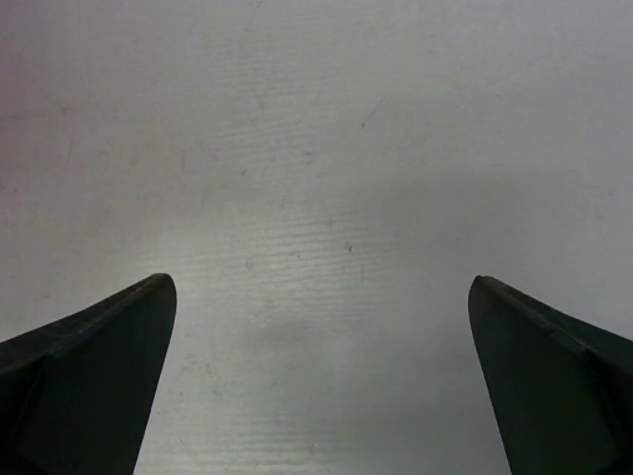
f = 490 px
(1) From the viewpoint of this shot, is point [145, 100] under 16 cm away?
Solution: No
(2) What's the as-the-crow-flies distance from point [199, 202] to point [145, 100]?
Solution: 71 mm
